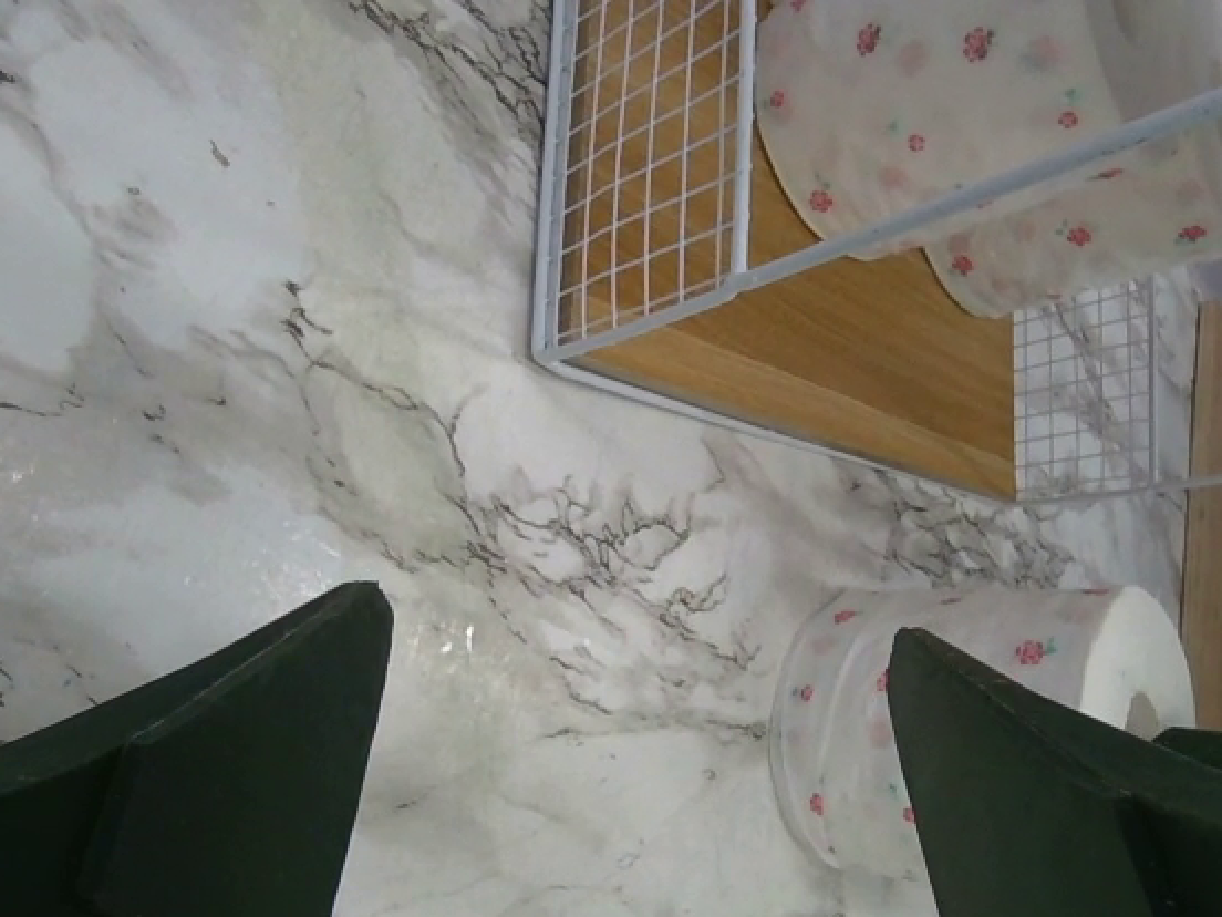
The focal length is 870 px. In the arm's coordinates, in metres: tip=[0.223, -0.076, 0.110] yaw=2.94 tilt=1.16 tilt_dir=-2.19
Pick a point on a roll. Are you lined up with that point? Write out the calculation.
Roll: at (1099, 652)
Where the gripper would land if lowered straight down: (370, 648)
Offset right in the picture ~ 0.180 m
Offset up in the picture ~ -0.001 m
Picture right, in the arm's axes = (cos(yaw), sin(yaw)) = (cos(2.94), sin(2.94)) = (-0.980, 0.200)
Picture up, in the arm's axes = (-sin(yaw), cos(yaw)) = (-0.200, -0.980)
Move = offset right * picture right + offset up * picture up = 0.180 * (-0.980, 0.200) + (-0.001) * (-0.200, -0.980) = (-0.176, 0.037) m
Goal = tip + move = (0.223, -0.076) + (-0.176, 0.037) = (0.047, -0.039) m
Distance to move = sqrt((-0.176)**2 + 0.037**2) = 0.180 m
Lined up (within 0.02 m)? 0.180 >= 0.02, so no
